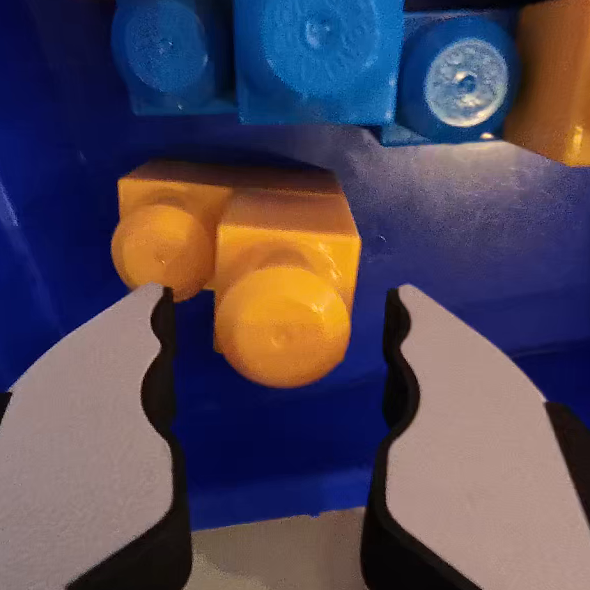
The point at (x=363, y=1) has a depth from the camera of 0.088 meters.
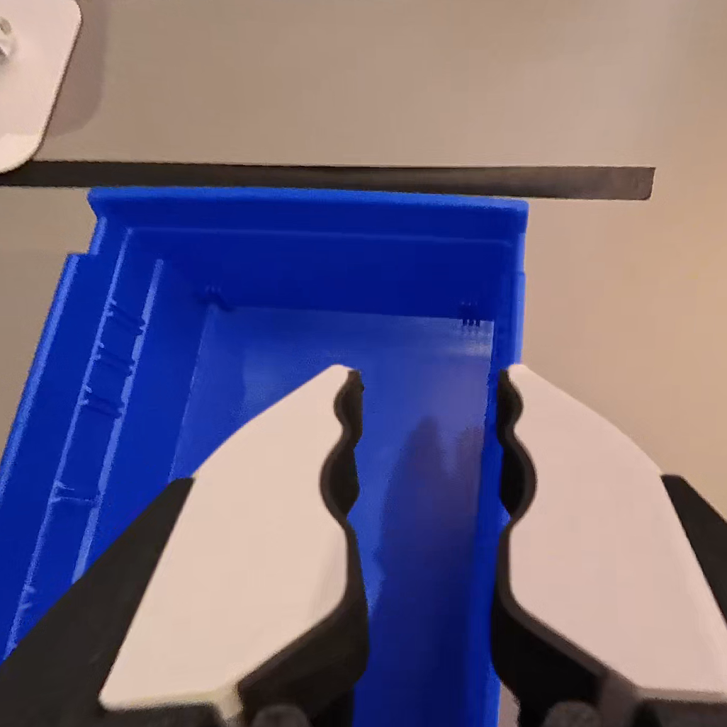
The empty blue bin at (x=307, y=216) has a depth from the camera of 0.284 meters.
